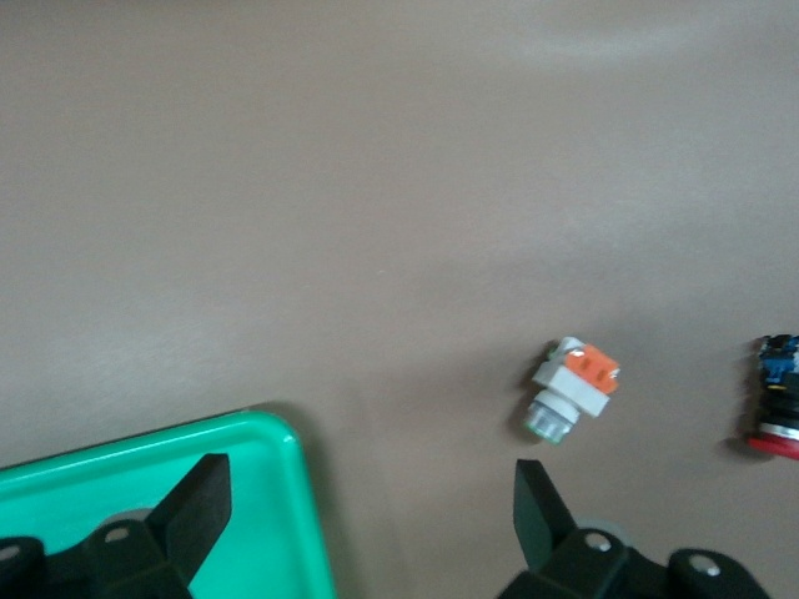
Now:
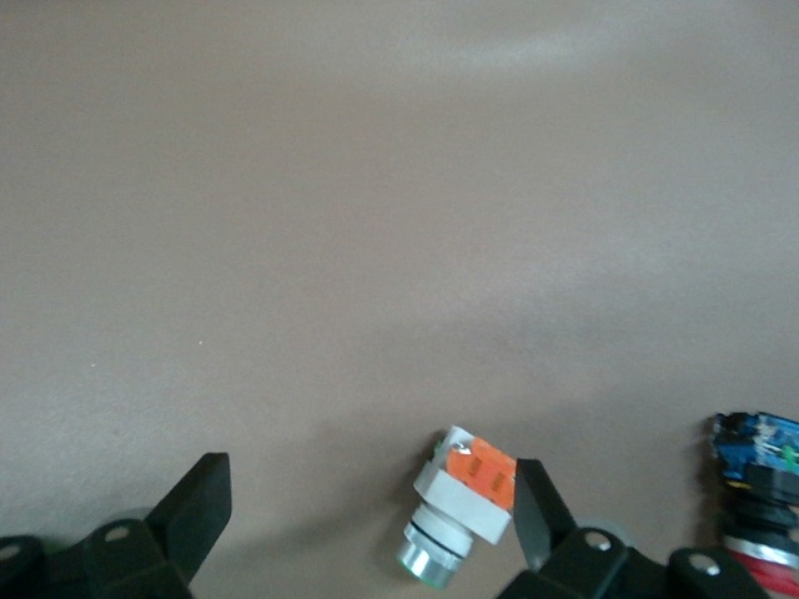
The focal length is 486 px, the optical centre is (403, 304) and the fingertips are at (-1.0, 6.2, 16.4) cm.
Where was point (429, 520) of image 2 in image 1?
[551, 399]
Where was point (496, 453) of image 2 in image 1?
[601, 355]
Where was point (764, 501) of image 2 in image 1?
[794, 398]
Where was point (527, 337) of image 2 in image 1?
[621, 273]
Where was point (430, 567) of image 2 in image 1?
[550, 429]
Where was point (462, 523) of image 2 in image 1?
[575, 401]
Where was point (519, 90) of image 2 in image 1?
[626, 71]
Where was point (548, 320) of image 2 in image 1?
[639, 260]
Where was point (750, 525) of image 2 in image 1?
[782, 415]
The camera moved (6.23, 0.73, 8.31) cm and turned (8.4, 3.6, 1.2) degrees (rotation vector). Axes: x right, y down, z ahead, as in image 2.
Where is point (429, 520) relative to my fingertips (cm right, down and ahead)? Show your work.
In image 1: (551, 399)
Lens distortion: small
Corrected for the turn = (551, 399) rotated by (-8.4, -3.6, -1.2) degrees = (526, 470)
Shift in x = 526 − 429 = 97 px
Pixels from centre = 526 − 403 = 123 px
Depth = (focal length × move right − pixels from centre × move ahead) / shift = (486 × 6.23 − 123 × 8.31) / 97 = (3027.78 − 1022.13) / 97 = 2005.65 / 97 = 20.7 cm
Right of the camera = (x − centre x) × depth / focal length = (429 − 403) × 20.7 / 486 = 1.1 cm
Down from the camera = (y − centre y) × depth / focal length = (520 − 304) × 20.7 / 486 = 9.2 cm
From the fingertips = (right, down, depth) − fingertips = (1.1, 9.2, 20.7) − (-1.0, 6.2, 16.4) = (2.1, 3.0, 4.3) cm
Between the fingers? no
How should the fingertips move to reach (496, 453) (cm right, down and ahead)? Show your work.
In image 1: (601, 355)
Lens distortion: small
Corrected for the turn = (601, 355) rotated by (-8.4, -3.6, -1.2) degrees = (573, 423)
Shift in x = 573 − 496 = 77 px
Pixels from centre = 573 − 403 = 170 px
Depth = (focal length × move right − pixels from centre × move ahead) / shift = (486 × 6.23 − 170 × 8.31) / 77 = (3027.78 − 1412.7) / 77 = 1615.08 / 77 = 21.0 cm
Right of the camera = (x − centre x) × depth / focal length = (496 − 403) × 21.0 / 486 = 4.0 cm
Down from the camera = (y − centre y) × depth / focal length = (453 − 304) × 21.0 / 486 = 6.4 cm
From the fingertips = (right, down, depth) − fingertips = (4.0, 6.4, 21.0) − (-1.0, 6.2, 16.4) = (5.0, 0.2, 4.6) cm
Between the fingers? no
